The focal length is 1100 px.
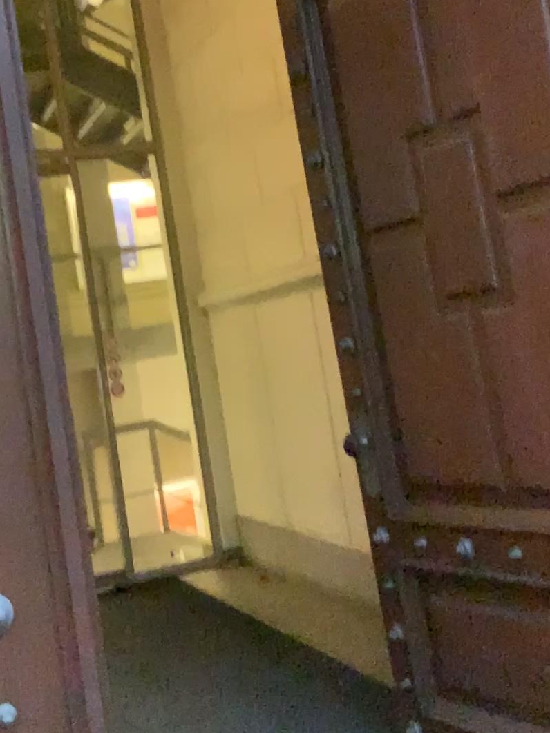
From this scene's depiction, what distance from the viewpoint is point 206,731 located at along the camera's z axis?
425 centimetres

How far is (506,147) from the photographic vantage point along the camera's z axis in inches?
111

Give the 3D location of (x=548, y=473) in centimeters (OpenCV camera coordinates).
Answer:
(70, 27, 291)

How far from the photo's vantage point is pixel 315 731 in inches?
161

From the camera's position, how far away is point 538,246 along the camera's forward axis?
2.80 m

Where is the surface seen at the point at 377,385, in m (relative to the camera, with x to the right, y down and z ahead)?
(0.31, 0.06, 3.42)

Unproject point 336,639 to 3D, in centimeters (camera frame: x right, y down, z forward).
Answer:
(26, 117, 494)

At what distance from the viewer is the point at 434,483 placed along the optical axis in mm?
3319

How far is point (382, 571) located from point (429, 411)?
0.60m

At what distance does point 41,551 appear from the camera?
178 centimetres

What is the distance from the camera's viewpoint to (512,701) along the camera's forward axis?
124 inches

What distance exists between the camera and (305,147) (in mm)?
3585

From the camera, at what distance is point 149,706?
15.1 ft
